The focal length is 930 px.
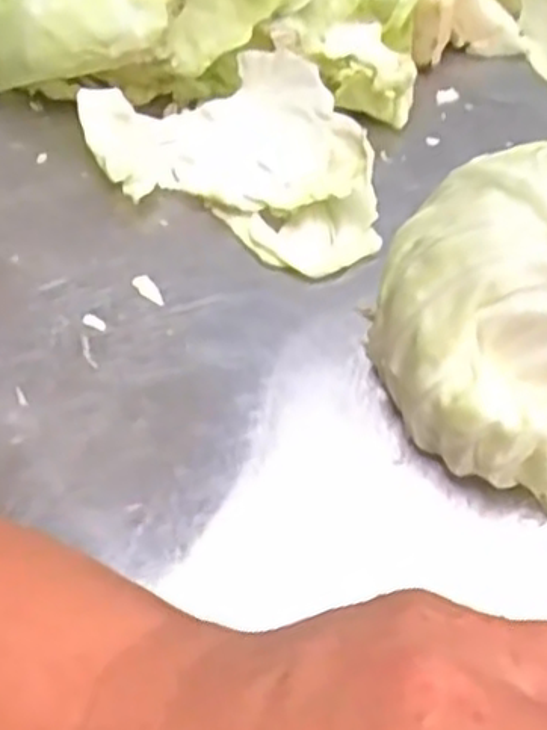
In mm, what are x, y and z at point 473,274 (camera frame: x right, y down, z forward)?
(58, -26, 265)

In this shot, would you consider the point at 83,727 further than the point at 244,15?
No

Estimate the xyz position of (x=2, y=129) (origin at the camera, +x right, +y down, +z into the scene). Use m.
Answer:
(-0.111, -0.096, 0.375)

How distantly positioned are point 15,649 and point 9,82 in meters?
0.25

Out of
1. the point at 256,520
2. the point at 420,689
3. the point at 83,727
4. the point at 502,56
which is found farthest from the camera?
the point at 502,56

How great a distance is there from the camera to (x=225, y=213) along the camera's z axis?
348mm

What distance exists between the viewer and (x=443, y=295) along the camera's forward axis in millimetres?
270

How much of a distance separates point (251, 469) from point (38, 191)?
0.480ft

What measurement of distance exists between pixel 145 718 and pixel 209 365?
131 millimetres

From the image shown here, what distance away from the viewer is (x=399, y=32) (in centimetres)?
40.1

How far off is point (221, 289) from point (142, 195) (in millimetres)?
52

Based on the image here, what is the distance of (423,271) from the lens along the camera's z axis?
27.7 cm

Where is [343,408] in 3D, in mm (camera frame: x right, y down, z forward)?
(23, 14, 303)

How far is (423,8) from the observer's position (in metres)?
0.39

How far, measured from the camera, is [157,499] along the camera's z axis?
0.28m

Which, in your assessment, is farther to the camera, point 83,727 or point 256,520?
point 256,520

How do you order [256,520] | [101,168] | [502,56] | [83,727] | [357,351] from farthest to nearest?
[502,56] > [101,168] > [357,351] > [256,520] > [83,727]

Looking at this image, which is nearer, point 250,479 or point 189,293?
point 250,479

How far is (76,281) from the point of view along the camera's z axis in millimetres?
330

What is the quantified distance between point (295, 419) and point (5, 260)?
0.12 meters

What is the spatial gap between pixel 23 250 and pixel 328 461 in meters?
0.14

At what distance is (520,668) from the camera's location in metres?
0.20

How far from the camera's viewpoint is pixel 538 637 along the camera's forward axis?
0.20 m
